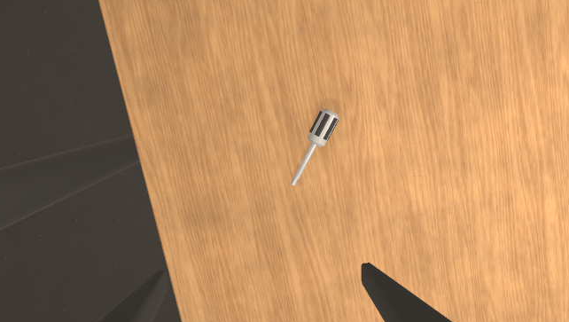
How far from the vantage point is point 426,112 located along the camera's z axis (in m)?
0.445

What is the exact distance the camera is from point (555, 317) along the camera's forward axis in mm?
500

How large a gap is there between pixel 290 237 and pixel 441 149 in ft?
0.715

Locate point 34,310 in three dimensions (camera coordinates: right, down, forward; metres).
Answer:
(-1.056, 0.632, 1.413)

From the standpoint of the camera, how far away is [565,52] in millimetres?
441

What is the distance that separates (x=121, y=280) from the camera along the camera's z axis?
1.409 m

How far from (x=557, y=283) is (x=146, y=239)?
4.204 ft

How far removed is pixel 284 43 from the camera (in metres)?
0.422

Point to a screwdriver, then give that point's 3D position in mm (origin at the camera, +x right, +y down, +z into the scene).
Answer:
[317,137], at (38, -27, 420)

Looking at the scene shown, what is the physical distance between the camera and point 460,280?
486 millimetres

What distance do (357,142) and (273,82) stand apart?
12.8 cm

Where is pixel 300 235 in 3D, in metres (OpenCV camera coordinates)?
(0.020, 0.097, 0.465)

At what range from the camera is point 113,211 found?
1.357 m

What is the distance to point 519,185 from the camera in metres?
0.467

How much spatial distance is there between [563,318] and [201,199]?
49.9 cm
